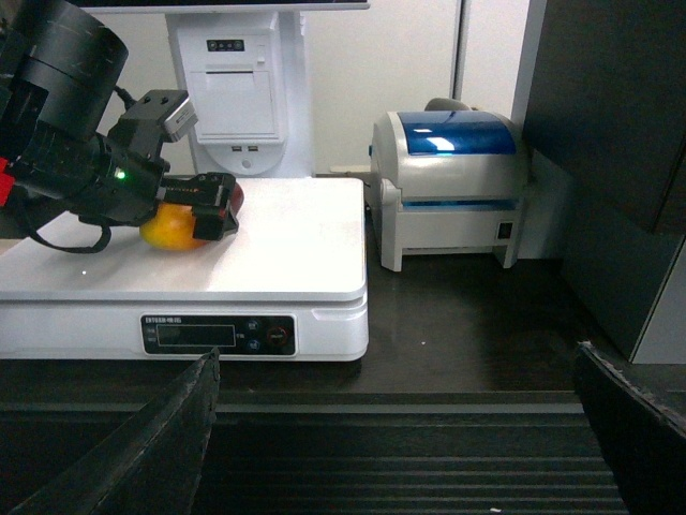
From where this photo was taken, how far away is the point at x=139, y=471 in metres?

~0.068 m

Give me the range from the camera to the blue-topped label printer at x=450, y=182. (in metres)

~0.498 m

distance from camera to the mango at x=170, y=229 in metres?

~0.383 m

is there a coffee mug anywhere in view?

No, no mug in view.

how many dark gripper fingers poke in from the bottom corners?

There are two dark fingers, one on each side.

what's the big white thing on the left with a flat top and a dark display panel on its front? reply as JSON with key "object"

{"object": "scale"}

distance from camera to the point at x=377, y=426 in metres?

~0.392 m

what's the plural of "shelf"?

shelves

